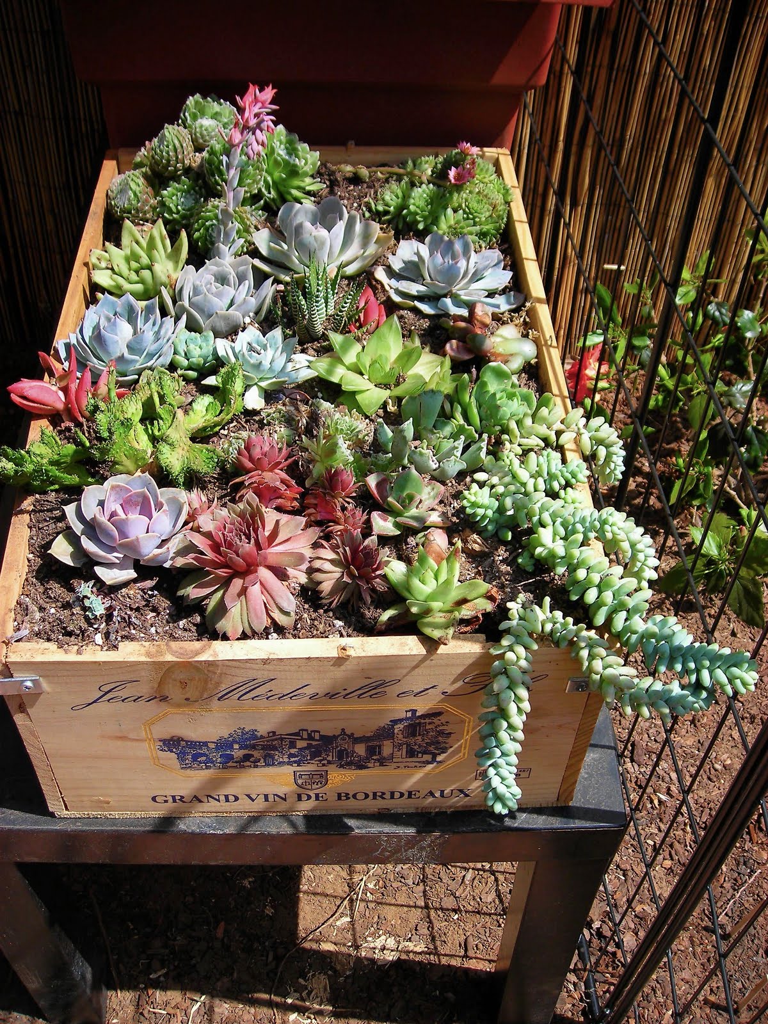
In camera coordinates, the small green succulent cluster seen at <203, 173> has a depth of 1.064 metres.
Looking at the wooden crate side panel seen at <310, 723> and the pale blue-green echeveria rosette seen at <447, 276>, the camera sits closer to the wooden crate side panel.
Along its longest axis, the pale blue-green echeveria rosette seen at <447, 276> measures 0.106 metres.
